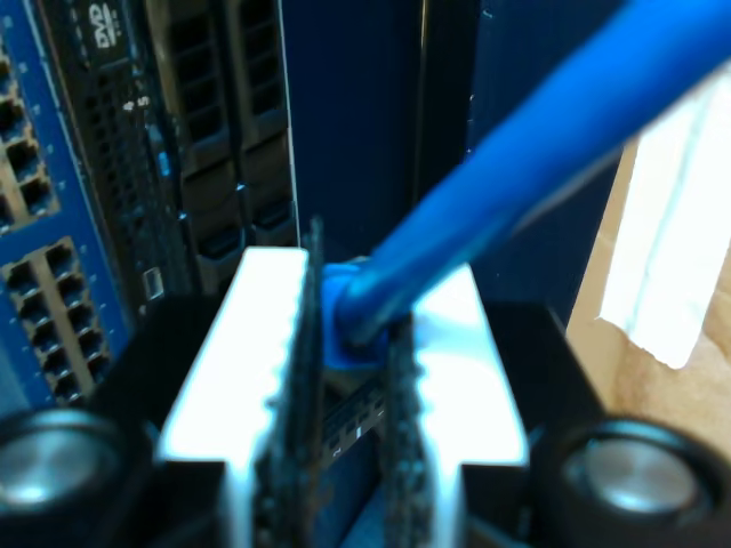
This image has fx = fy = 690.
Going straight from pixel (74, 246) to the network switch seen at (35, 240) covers 1.4 centimetres.
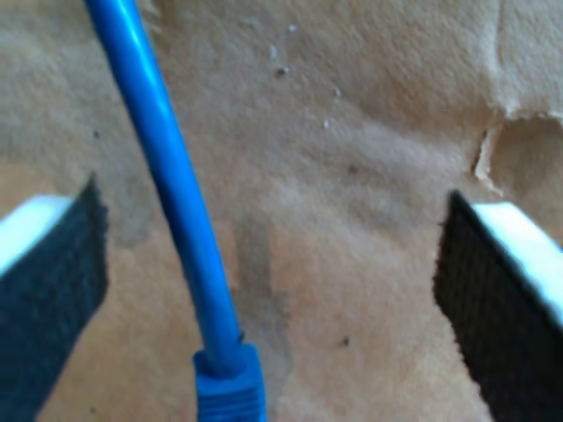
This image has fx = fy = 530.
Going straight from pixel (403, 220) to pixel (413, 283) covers 1.3 centimetres.
